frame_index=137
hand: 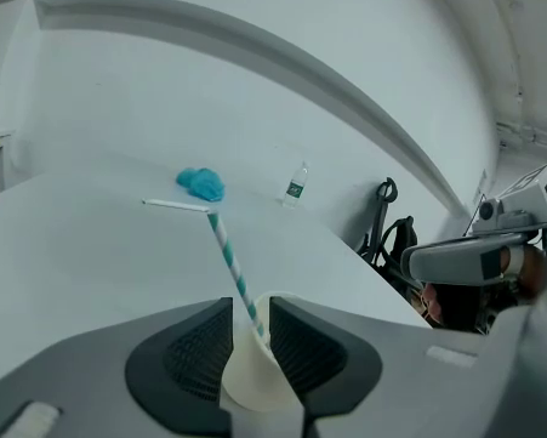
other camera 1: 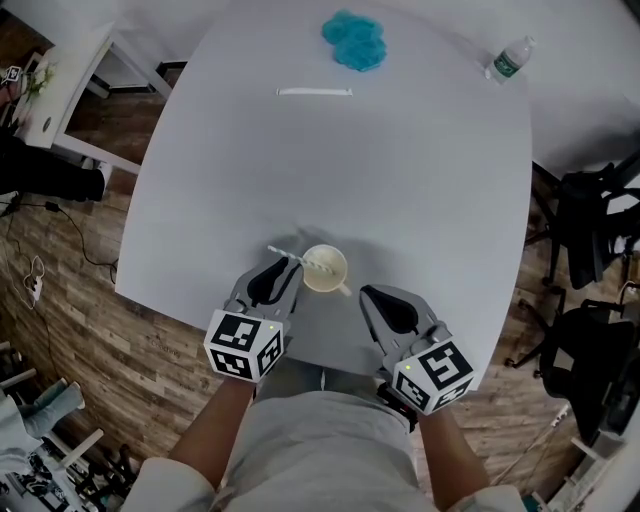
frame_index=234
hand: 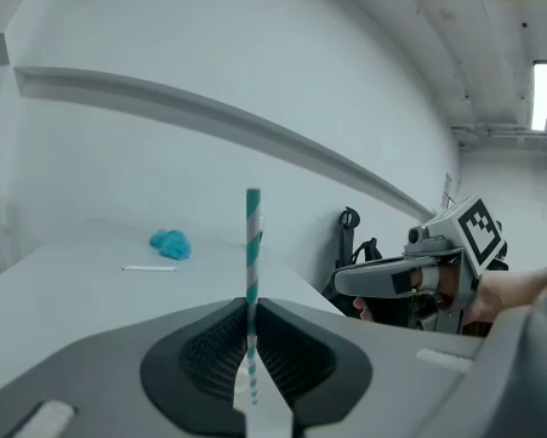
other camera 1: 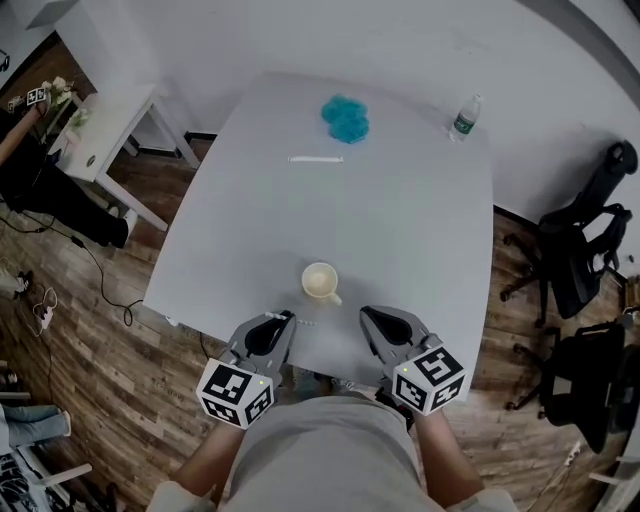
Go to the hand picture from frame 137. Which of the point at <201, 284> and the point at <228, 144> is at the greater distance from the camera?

the point at <228, 144>

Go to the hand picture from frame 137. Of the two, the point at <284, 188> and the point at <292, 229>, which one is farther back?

the point at <284, 188>

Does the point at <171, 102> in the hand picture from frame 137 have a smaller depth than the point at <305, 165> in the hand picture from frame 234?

yes

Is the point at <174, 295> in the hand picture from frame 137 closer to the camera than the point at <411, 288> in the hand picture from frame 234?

no

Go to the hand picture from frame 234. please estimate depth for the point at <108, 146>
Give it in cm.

about 69.3 cm

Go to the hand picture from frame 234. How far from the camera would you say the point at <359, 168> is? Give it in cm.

about 140.7 cm

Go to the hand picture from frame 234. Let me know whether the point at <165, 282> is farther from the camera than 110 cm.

no

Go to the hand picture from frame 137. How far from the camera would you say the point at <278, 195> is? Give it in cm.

about 109.1 cm

